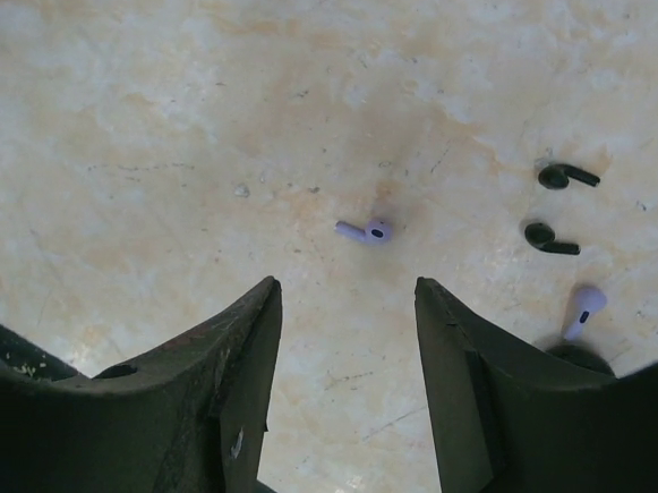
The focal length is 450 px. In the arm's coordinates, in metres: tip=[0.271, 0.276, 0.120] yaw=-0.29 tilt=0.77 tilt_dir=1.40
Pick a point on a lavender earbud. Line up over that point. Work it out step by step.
Lavender earbud: at (378, 231)
Where the gripper would land: (373, 240)
Offset right in the picture ≈ 0.003 m
Offset up in the picture ≈ 0.005 m
Picture right, in the arm's axes = (cos(yaw), sin(yaw)) = (cos(-0.29), sin(-0.29)) = (0.958, -0.286)
Picture up, in the arm's axes = (-sin(yaw), cos(yaw)) = (0.286, 0.958)
Move = offset right × picture right + offset up × picture up = 0.003 × (0.958, -0.286) + 0.005 × (0.286, 0.958) = (0.004, 0.004) m
New position = tip + move = (0.271, 0.276) + (0.004, 0.004) = (0.275, 0.280) m
Distance to move = √(0.004² + 0.004²) = 0.006 m
Lined up to begin with (within 0.02 m)? 0.006 < 0.02, so yes
